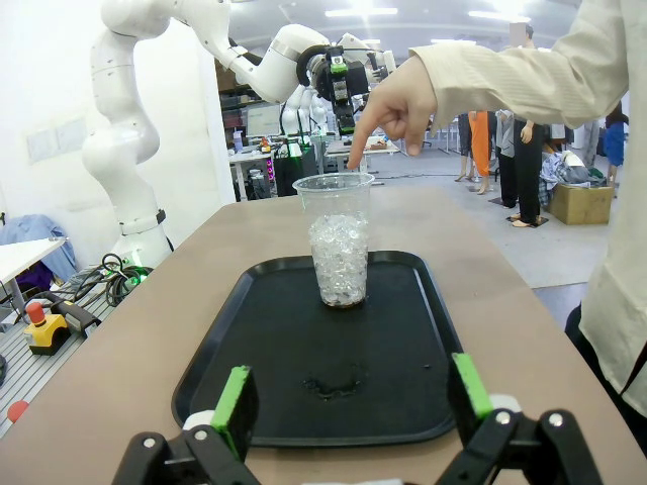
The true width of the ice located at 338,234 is 2 in.
